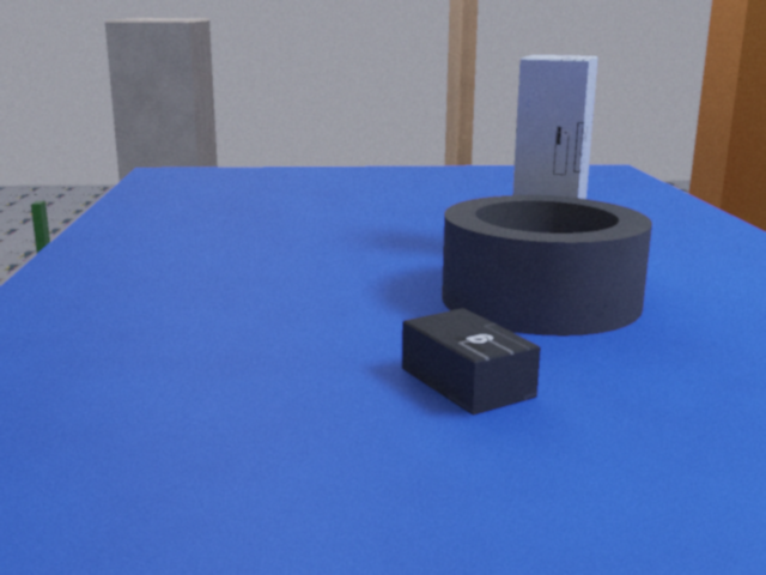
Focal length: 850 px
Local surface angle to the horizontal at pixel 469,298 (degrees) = 90
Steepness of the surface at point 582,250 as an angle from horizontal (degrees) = 90
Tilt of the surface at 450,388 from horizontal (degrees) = 90
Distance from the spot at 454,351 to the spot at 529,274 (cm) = 9.0
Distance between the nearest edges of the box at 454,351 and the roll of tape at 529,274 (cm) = 4.0
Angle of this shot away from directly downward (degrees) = 72
